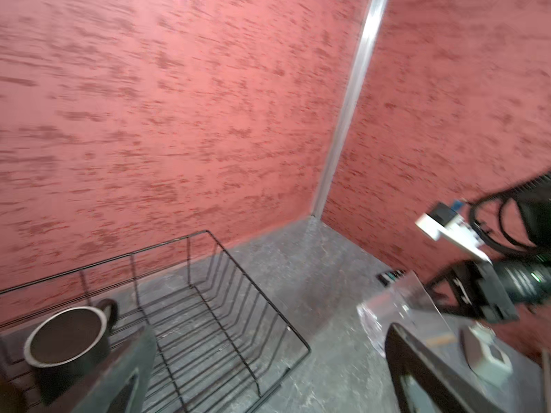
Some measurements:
If we only count the gripper's forward direction, how far is the black mug from the fingertips in mm?
=> 121 mm
Estimate how far the dish rack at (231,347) sits to the left or right of the gripper tips. Use mm.
=> 73 mm to the left
What forward advance puts the fingertips level with the dish rack in mm?
=> 223 mm
Does the black mug appear on the left or right relative to the tool tip?
=> left
